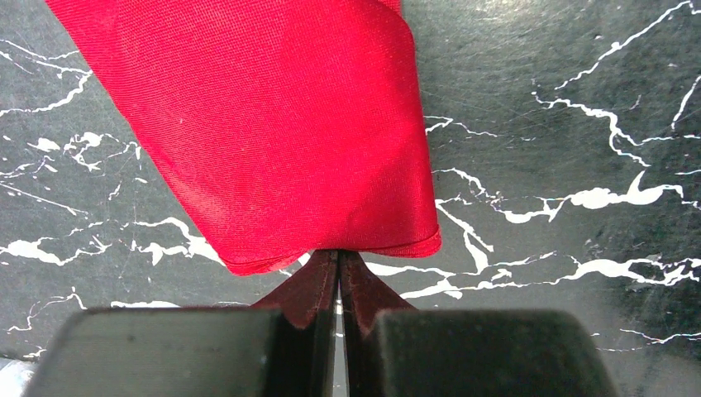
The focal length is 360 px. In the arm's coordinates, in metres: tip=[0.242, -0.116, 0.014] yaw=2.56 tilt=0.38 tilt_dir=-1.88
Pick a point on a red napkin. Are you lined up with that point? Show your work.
Red napkin: pixel (261, 88)
Going straight down, the gripper lands at: (338, 241)
Offset right in the image ≈ -0.020 m
Offset up in the image ≈ 0.067 m
Image right, in the arm's axes = (cos(yaw), sin(yaw)) = (cos(2.56), sin(2.56)) = (-0.836, 0.549)
Image up, in the arm's axes = (-sin(yaw), cos(yaw)) = (-0.549, -0.836)
Move = offset right × image right + offset up × image up = -0.020 × (-0.836, 0.549) + 0.067 × (-0.549, -0.836) = (-0.020, -0.067) m
Target = tip + move = (0.242, -0.116) + (-0.020, -0.067) = (0.222, -0.183) m
Length of the move = √((-0.020)² + (-0.067)²) = 0.070 m
Lined up (within 0.02 m)? 0.070 ≥ 0.02, so no
